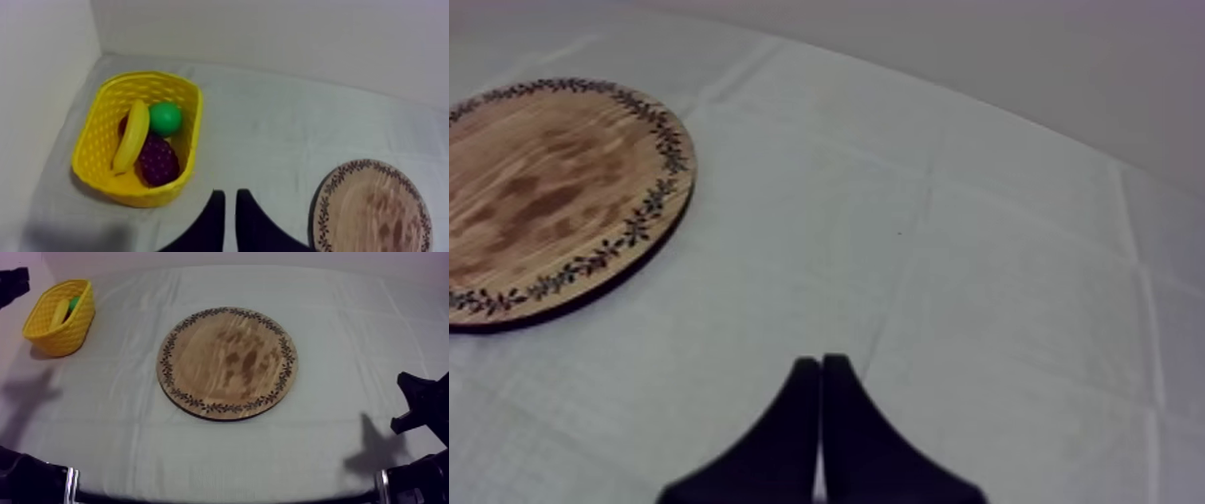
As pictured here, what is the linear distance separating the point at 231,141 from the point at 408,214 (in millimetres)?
434

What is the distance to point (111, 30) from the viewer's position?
23.20 inches

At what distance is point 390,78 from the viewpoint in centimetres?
59.5

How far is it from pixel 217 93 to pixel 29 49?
0.419 m

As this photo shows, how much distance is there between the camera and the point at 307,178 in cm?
48.3

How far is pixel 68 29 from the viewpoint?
1.568 feet

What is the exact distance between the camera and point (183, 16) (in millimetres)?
549

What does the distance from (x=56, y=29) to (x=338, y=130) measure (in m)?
0.666

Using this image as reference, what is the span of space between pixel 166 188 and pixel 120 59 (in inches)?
17.59

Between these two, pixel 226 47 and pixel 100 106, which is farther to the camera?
pixel 226 47

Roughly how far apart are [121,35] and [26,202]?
458 mm

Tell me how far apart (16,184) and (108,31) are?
0.434 meters

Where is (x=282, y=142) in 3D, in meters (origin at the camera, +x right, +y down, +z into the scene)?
(0.121, 0.029, 0.525)

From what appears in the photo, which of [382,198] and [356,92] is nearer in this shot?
[382,198]

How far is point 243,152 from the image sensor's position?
50.7 centimetres

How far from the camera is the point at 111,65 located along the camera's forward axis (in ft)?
2.040

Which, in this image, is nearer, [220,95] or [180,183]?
[180,183]

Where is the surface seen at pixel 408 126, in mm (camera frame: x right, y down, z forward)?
(513, -7, 589)

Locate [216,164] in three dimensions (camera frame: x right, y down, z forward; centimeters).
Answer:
(-1.4, 6.8, 48.9)

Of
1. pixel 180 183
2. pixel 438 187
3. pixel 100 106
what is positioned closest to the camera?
pixel 180 183

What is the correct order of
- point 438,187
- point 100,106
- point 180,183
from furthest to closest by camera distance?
point 438,187 > point 100,106 > point 180,183

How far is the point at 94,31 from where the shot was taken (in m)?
0.581

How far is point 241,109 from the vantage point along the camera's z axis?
0.565 metres
